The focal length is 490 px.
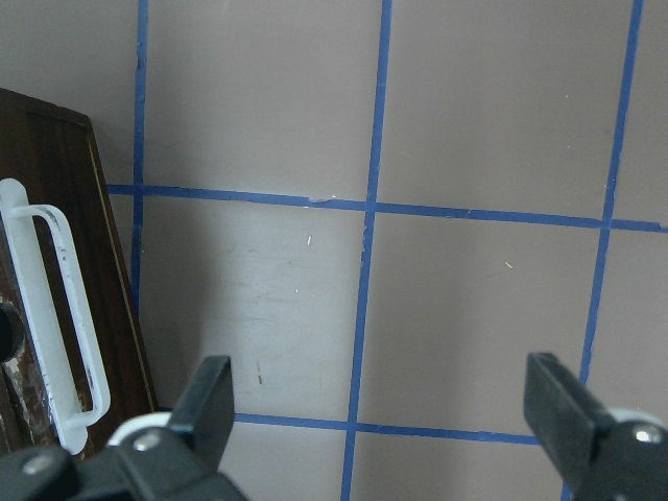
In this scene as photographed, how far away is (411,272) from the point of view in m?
0.501

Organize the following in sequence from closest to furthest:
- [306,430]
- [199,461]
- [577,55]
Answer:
[199,461]
[577,55]
[306,430]

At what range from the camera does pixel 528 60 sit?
0.474 metres

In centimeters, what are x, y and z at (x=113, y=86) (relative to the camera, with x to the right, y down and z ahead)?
(-22.7, -16.1, 48.3)

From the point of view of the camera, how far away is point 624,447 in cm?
9.7

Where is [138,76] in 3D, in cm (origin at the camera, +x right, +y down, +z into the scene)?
(-20.2, -17.0, 48.2)

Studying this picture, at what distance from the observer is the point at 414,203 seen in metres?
0.492

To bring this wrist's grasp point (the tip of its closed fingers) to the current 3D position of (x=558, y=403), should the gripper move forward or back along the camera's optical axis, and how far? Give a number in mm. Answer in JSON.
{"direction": "back", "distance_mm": 37}

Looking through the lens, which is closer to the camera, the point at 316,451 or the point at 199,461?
the point at 199,461

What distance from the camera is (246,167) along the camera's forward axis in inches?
19.34

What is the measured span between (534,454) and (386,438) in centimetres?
16.0

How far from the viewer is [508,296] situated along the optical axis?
50.3 centimetres

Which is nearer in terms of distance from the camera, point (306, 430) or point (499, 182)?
point (499, 182)

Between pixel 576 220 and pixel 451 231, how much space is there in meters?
0.126

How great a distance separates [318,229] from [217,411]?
14.75 inches

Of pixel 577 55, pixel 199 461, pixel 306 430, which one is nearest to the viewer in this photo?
pixel 199 461

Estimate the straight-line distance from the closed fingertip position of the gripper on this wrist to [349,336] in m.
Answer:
0.355

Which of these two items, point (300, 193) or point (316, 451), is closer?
point (300, 193)

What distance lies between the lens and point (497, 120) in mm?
481

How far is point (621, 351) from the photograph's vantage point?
0.508 m

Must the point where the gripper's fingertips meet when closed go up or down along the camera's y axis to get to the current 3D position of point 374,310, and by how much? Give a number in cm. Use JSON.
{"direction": "down", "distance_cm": 2.6}

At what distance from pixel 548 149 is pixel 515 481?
35.3 cm

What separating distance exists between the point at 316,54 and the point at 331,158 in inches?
3.96

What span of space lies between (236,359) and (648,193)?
453mm

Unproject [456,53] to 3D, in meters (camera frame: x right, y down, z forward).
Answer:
(0.111, -0.189, 0.474)

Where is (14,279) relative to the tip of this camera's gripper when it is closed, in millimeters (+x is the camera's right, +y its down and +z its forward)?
(-234, -18, 171)

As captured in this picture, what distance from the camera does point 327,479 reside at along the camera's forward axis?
1.737 ft
